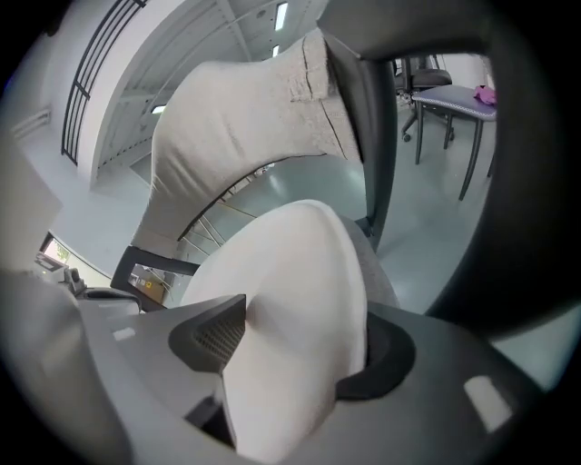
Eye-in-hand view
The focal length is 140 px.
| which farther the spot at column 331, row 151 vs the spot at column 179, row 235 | the spot at column 179, row 235 |
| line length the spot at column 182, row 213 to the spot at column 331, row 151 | 35.7 cm |
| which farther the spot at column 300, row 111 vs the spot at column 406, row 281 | the spot at column 406, row 281 |
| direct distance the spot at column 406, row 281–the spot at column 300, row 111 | 61.2 cm |
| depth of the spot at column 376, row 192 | 11.5 cm |
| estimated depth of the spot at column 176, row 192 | 27.6 cm |
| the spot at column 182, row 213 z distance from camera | 29.6 cm |
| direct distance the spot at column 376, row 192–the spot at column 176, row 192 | 39.5 cm |
